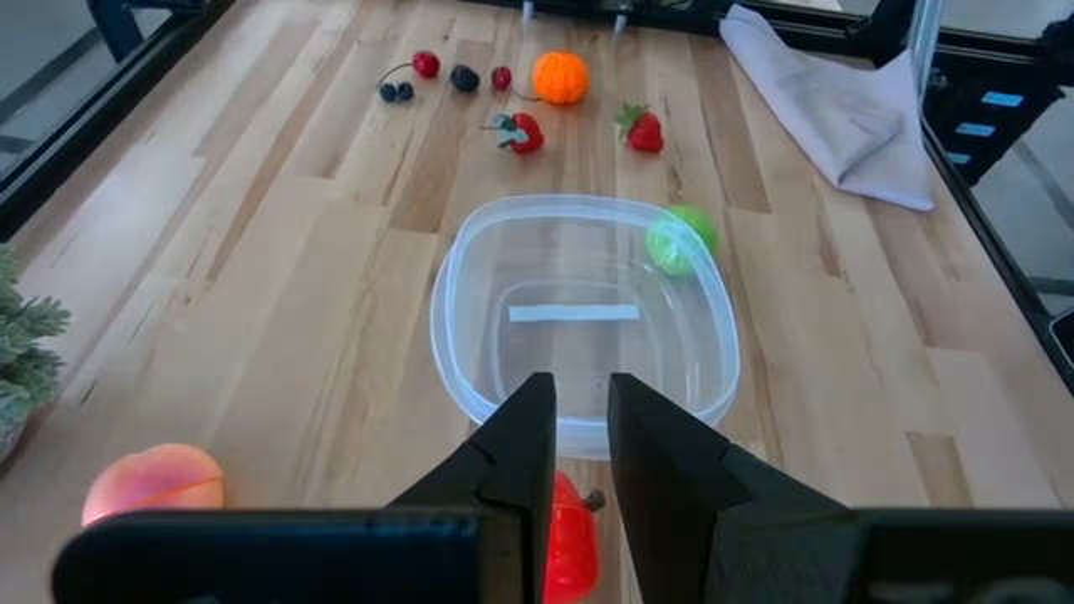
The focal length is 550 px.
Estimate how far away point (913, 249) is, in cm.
43.8
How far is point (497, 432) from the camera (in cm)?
7.8
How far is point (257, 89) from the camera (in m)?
0.477
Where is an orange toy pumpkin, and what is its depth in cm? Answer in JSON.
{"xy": [561, 76], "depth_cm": 49.1}
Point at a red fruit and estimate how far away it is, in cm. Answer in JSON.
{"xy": [640, 124], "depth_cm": 46.8}
